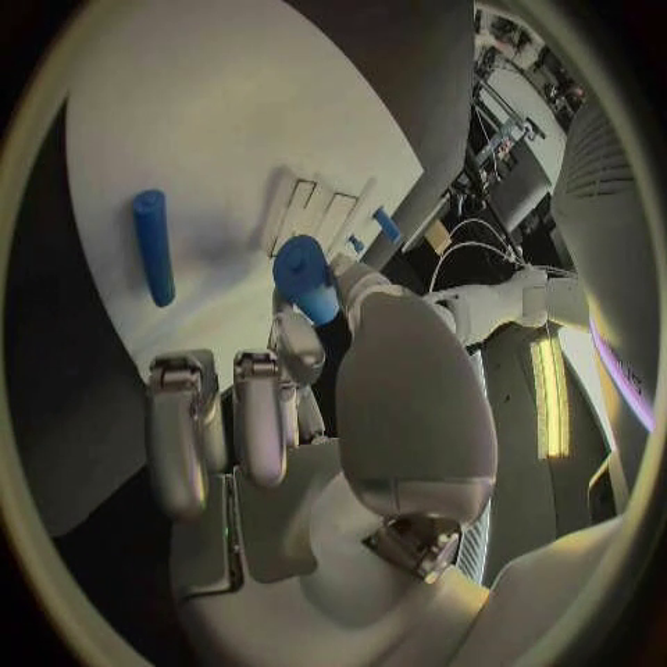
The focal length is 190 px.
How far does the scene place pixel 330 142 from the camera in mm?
103

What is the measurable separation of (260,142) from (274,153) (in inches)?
0.47

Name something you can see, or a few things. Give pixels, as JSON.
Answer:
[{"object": "short blue peg", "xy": [310, 282]}]

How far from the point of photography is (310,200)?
11.8 centimetres

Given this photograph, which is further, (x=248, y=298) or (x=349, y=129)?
(x=248, y=298)

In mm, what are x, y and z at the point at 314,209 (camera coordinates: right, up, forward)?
(-11, 73, 127)

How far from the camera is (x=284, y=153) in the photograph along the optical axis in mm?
89

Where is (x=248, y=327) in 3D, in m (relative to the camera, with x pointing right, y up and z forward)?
(-0.097, 0.006, 0.213)

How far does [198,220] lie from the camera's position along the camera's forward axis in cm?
7.9

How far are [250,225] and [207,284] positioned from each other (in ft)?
0.150

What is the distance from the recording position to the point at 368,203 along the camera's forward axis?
20.6 centimetres

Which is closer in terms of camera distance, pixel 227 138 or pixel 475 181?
pixel 227 138

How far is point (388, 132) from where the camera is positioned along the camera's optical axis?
0.129m

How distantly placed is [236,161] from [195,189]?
2.4cm

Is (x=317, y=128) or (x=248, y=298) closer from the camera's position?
(x=317, y=128)

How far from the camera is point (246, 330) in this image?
215 mm

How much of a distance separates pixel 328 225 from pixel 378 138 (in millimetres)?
81

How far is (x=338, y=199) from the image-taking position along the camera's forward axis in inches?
5.16
